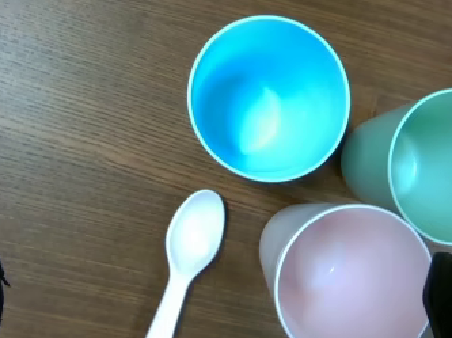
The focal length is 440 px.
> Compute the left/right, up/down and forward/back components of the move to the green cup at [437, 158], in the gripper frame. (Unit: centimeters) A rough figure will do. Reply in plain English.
The gripper should go 14 centimetres right, 7 centimetres down and 17 centimetres forward.
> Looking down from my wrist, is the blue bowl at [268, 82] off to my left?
no
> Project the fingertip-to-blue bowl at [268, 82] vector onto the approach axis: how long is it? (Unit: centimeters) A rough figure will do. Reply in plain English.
19 centimetres more.
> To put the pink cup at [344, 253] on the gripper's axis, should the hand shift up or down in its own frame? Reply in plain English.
In the gripper's own frame, pointing straight at the pink cup at [344, 253] requires the gripper to move down.
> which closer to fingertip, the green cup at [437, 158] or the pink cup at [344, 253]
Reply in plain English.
Looks like the pink cup.
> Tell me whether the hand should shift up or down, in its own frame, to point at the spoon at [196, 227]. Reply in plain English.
To aim directly at the spoon at [196, 227], the end effector must shift, in its own frame, down.
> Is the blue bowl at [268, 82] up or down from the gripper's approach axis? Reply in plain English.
You'd move down.
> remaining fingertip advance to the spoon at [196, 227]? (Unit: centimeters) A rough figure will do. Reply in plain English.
14 centimetres or so.
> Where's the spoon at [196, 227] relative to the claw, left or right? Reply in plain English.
It's left for the spoon at [196, 227].
